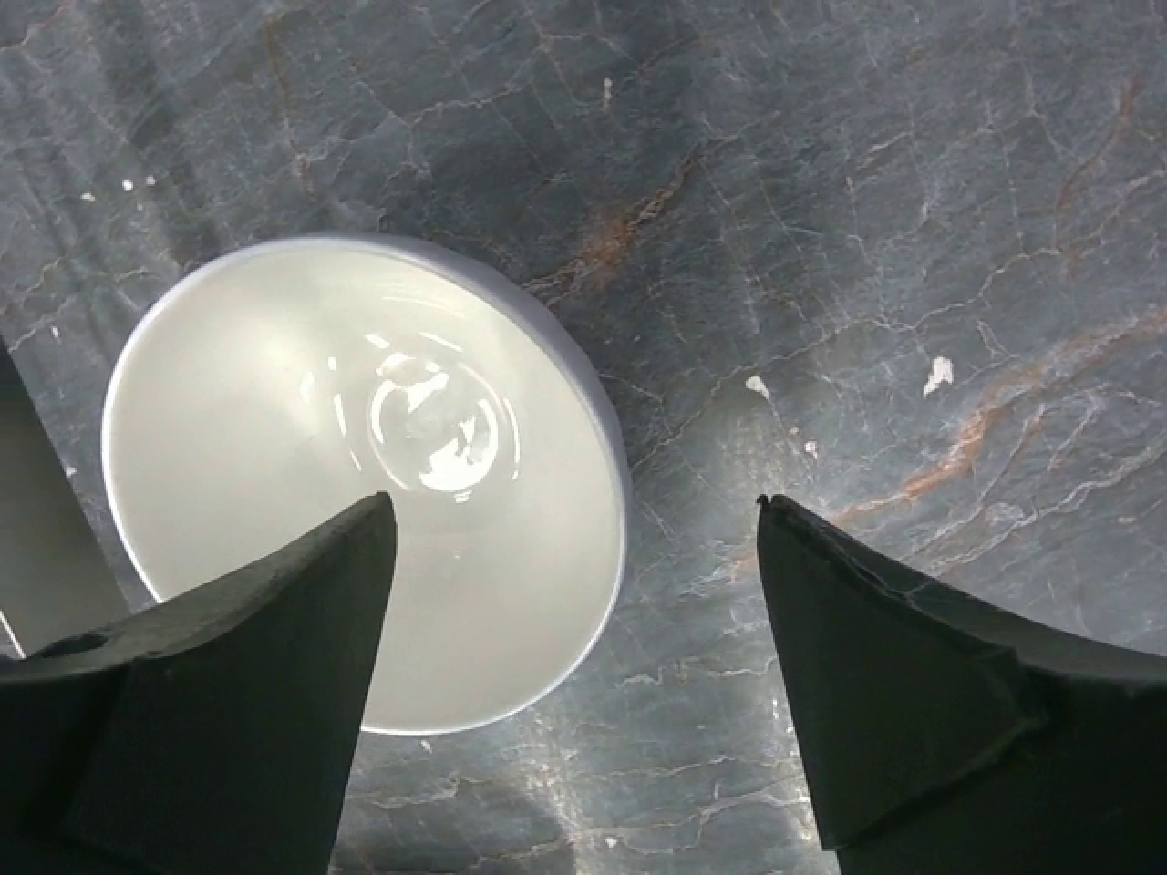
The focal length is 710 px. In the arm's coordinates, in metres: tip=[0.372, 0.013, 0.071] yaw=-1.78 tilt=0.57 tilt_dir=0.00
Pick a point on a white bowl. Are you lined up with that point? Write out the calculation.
White bowl: pixel (310, 374)
Going straight down, the gripper lands at: (604, 429)
Offset right in the picture ≈ -0.076 m
Offset up in the picture ≈ 0.020 m
Picture right, in the arm's axes = (cos(yaw), sin(yaw)) = (cos(-1.78), sin(-1.78)) = (-0.208, -0.978)
Picture up, in the arm's axes = (-sin(yaw), cos(yaw)) = (0.978, -0.208)
Move = offset right × picture right + offset up × picture up = -0.076 × (-0.208, -0.978) + 0.020 × (0.978, -0.208) = (0.035, 0.070) m
Target = tip + move = (0.372, 0.013) + (0.035, 0.070) = (0.407, 0.083) m
Length of the move = √(0.035² + 0.070²) = 0.078 m
Lined up (within 0.02 m)? 0.078 ≥ 0.02, so no
